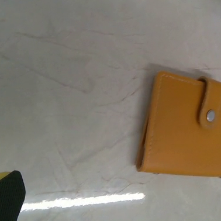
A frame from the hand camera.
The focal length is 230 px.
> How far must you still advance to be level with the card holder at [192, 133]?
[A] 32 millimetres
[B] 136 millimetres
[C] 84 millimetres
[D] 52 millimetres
[C] 84 millimetres
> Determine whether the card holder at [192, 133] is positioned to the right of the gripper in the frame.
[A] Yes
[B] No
[A] Yes
